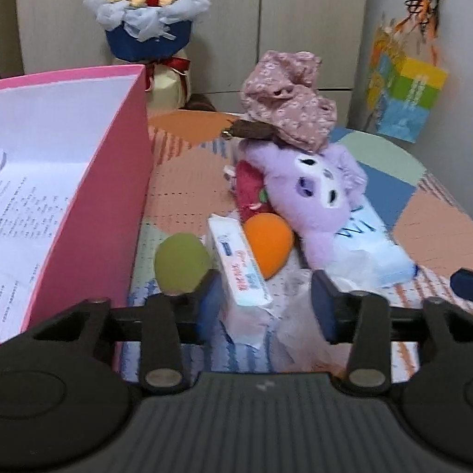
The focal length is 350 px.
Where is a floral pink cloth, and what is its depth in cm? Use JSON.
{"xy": [278, 95], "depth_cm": 24.1}
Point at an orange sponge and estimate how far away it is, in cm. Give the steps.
Position in the image: (268, 233)
Opposite edges: (260, 213), (282, 266)
Apparent size = sqrt((282 - 260)^2 + (266 - 213)^2) = 57 px
True size ≈ 4.1 cm
Depth = focal length * true size / apparent size = 350 * 4.1 / 57 = 25.2 cm
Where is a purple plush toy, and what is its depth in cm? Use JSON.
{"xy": [314, 192], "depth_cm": 24.6}
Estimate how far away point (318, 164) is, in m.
0.26
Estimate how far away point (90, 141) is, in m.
0.33
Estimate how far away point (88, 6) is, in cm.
56.6
